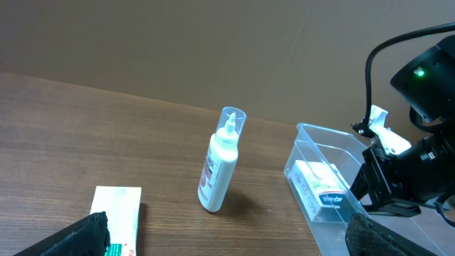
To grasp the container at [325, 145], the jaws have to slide right.
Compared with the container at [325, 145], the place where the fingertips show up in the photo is lower.
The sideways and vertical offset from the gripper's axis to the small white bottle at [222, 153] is 1 centimeter left and 7 centimeters down.
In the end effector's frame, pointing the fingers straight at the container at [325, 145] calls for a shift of 18 centimeters right and 14 centimeters down.
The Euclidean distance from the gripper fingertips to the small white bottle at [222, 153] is 19 centimeters.
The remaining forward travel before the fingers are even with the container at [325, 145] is 34 centimeters.
